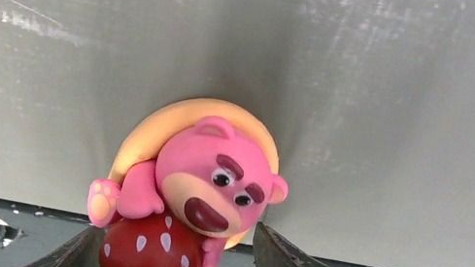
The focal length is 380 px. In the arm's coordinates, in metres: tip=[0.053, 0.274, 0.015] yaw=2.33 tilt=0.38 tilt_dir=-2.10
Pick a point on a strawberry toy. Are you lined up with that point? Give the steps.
Strawberry toy: pixel (149, 255)
Going straight down, the gripper lands at: (179, 232)
Offset right in the image: about -0.005 m
Offset up in the image: about 0.015 m (measured parallel to the ground, though from here the point appears below the landing spot)
Image right, in the arm's axes = (cos(yaw), sin(yaw)) = (cos(2.33), sin(2.33)) = (-0.688, 0.725)
Image up, in the arm's axes = (-sin(yaw), cos(yaw)) = (-0.725, -0.688)
Move = offset right * image right + offset up * image up = -0.005 * (-0.688, 0.725) + 0.015 * (-0.725, -0.688) = (-0.007, -0.014) m
Goal = tip + move = (0.053, 0.274) + (-0.007, -0.014) = (0.046, 0.260) m
Length of the move = sqrt((-0.007)^2 + (-0.014)^2) = 0.016 m
Lined up (within 0.02 m)? 0.016 < 0.02, so yes
